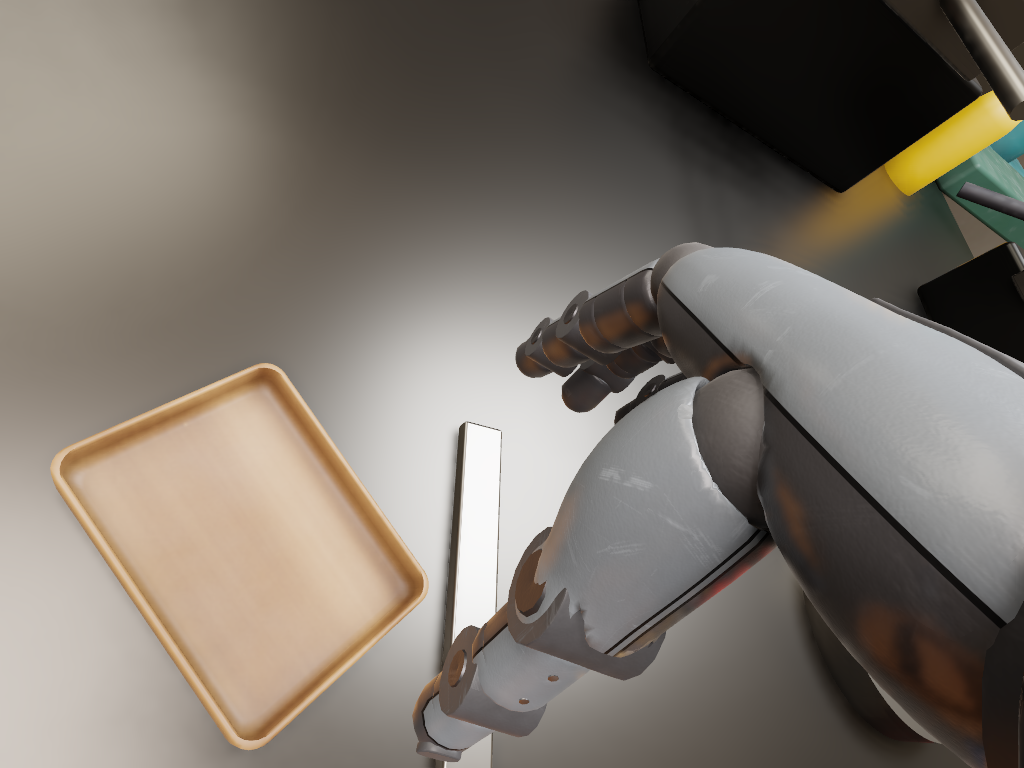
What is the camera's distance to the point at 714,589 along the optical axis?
9.0cm

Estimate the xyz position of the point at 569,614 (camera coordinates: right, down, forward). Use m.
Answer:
(0.010, 0.040, 0.098)

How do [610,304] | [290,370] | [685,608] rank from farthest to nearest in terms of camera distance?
[290,370], [610,304], [685,608]

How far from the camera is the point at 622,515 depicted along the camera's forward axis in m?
0.09

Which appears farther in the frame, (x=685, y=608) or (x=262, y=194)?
(x=262, y=194)

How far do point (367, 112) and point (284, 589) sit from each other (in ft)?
1.10

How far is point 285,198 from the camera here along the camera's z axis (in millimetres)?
352

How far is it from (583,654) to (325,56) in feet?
1.50

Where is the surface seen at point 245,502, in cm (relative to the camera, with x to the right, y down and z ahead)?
(-12.4, 5.5, 26.6)

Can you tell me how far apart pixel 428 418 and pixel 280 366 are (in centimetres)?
8.7

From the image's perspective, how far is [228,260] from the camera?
0.32m

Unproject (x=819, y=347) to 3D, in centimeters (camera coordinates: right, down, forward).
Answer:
(4.1, -0.5, 7.6)

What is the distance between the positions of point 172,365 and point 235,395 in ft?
0.10

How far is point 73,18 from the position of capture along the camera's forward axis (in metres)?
0.33

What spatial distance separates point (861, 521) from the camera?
6.0 centimetres

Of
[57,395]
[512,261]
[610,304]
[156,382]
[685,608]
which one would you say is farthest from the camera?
[512,261]

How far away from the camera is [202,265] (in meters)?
0.31

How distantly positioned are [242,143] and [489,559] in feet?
0.95

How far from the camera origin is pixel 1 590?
0.21 m

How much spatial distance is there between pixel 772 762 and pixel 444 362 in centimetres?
33.0

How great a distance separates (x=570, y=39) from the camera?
63.6cm

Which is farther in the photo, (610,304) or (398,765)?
(398,765)
